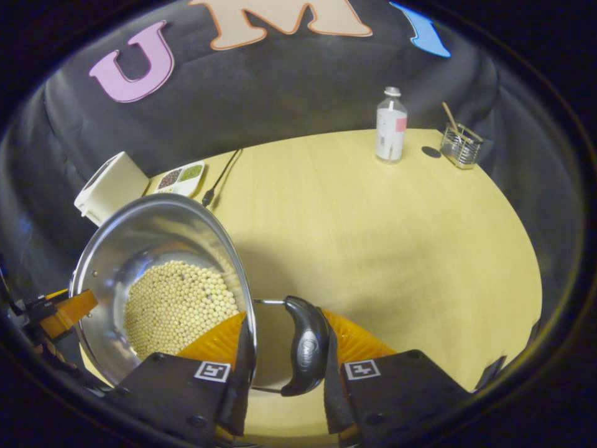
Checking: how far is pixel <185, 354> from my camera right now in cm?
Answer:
6.5 centimetres from the camera.
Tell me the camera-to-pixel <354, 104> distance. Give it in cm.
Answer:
I'd estimate 42.2 centimetres.
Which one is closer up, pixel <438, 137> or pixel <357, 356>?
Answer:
That's pixel <357, 356>.
